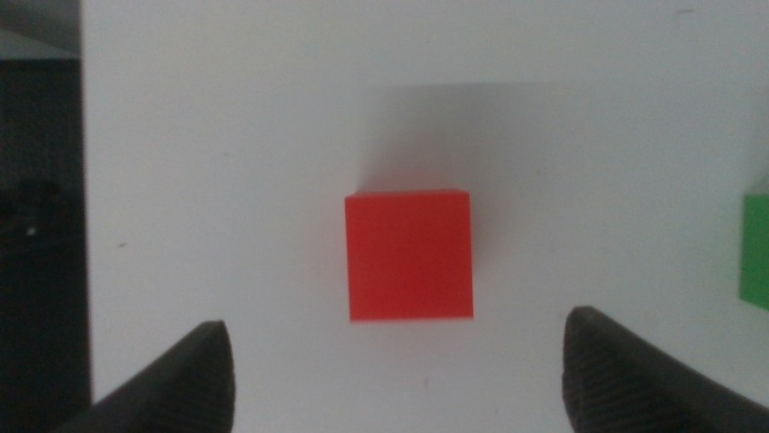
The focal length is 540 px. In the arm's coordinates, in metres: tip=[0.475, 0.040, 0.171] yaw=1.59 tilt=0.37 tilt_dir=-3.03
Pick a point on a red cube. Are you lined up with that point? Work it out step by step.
Red cube: at (409, 255)
Spot straight below the gripper: (408, 289)
Gap right in the picture: about 0.000 m
Gap up in the picture: about 0.013 m
Picture right, in the arm's axes = (cos(yaw), sin(yaw)) = (cos(1.59), sin(1.59)) = (-0.019, 1.000)
Picture up, in the arm's axes = (-sin(yaw), cos(yaw)) = (-1.000, -0.019)
Move = gap right * picture right + gap up * picture up = 0.000 * (-0.019, 1.000) + 0.013 * (-1.000, -0.019) = (-0.013, 0.000) m
Target = tip + move = (0.475, 0.040) + (-0.013, 0.000) = (0.462, 0.040) m
Distance to move = sqrt((-0.013)^2 + 0.000^2) = 0.013 m
Lined up (within 0.02 m)? 0.013 < 0.02, so yes
